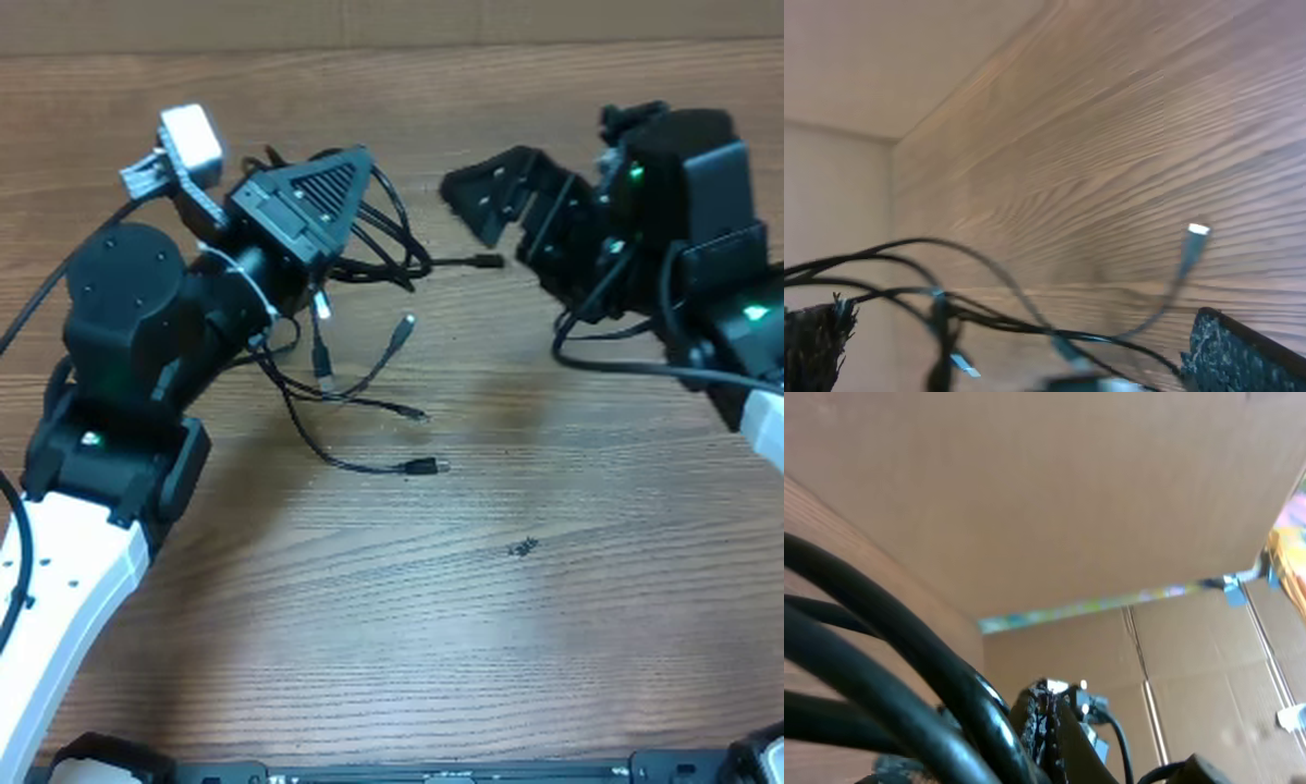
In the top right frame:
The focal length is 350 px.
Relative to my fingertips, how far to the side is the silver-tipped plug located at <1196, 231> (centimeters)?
Right 15.3 cm

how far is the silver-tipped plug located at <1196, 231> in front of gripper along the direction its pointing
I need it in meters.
0.197 m

